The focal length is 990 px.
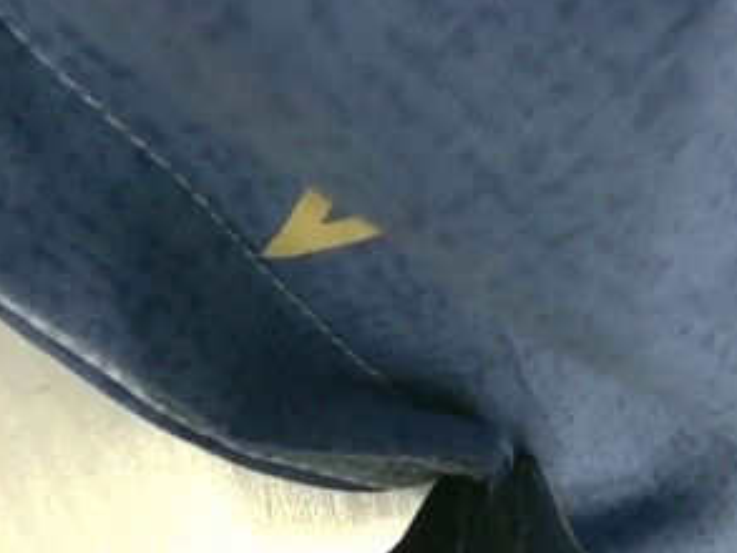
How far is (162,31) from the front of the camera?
0.315 feet

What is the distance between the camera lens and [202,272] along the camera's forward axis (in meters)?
0.116

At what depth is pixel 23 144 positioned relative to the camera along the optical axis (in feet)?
0.339

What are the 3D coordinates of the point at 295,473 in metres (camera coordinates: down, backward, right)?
(0.026, -0.131, -0.010)

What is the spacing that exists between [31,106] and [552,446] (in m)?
0.082

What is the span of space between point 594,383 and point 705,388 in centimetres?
1.7

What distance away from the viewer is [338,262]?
120 millimetres

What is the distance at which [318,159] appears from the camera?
0.349 feet

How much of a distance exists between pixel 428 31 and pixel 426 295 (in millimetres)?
37

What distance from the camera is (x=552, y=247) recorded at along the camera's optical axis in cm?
11.1

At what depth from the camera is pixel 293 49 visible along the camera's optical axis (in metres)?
0.097

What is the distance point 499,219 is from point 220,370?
3.8cm

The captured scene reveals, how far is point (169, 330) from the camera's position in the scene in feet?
0.377

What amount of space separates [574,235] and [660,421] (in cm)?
5.0

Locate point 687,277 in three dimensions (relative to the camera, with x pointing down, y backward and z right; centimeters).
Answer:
(0.0, -11.5, 3.8)

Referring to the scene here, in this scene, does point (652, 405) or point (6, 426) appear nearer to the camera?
point (6, 426)

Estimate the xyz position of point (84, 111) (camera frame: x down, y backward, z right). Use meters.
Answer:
(-0.017, -0.106, -0.029)

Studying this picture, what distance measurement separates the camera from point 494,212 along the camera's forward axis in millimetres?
108

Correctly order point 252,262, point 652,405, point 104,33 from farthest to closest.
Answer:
point 652,405
point 252,262
point 104,33

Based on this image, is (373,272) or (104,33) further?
(373,272)

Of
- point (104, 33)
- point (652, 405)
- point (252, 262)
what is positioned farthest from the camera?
point (652, 405)
